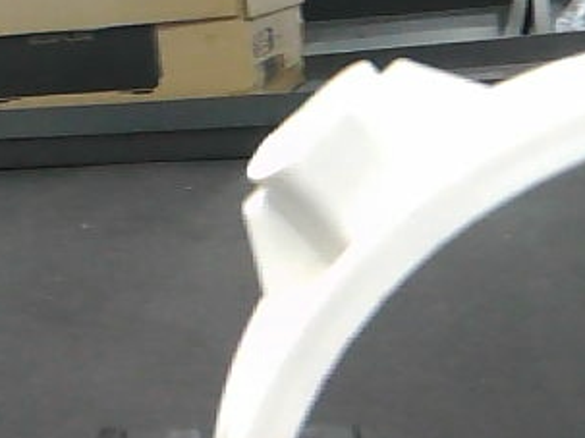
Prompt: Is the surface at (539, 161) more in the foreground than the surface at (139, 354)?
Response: Yes.

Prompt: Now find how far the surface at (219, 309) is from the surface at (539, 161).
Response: 0.721 m.

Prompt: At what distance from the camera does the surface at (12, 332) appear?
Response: 0.809 m.

